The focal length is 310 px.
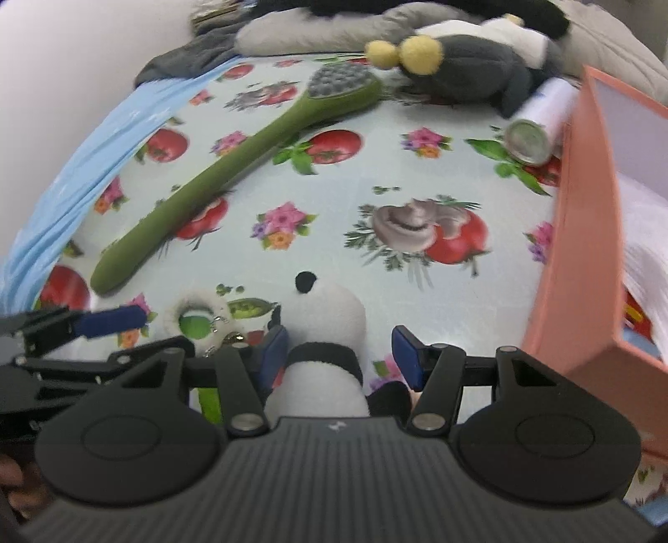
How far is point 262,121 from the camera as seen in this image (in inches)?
15.84

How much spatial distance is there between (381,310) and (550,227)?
184mm

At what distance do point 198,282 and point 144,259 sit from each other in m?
0.086

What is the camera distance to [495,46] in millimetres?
280

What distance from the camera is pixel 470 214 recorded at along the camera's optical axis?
0.868 feet

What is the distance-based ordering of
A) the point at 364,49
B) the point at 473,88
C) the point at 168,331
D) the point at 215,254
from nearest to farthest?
the point at 168,331, the point at 215,254, the point at 473,88, the point at 364,49

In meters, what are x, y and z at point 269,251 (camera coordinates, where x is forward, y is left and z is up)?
(0.269, 0.061, 0.006)

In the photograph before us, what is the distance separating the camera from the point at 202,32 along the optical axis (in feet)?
2.506

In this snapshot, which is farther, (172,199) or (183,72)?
(183,72)

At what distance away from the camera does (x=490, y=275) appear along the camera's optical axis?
0.743 feet

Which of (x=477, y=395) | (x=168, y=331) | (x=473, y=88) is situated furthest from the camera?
(x=473, y=88)

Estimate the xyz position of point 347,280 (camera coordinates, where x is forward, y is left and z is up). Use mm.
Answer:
(244, -6, -17)

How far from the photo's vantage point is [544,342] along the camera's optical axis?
0.480ft

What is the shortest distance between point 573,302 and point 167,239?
0.351 meters

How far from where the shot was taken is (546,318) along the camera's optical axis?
6.39 inches

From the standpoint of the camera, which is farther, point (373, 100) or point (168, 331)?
point (373, 100)

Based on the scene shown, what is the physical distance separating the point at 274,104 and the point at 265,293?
324mm

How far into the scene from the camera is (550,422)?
4.8 cm

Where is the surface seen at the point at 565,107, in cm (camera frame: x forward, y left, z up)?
(28.3, -28.9, 19.3)

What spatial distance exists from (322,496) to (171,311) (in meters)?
0.242

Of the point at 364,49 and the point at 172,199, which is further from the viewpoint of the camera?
the point at 364,49

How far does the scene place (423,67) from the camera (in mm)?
295

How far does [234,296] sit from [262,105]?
32.5 cm
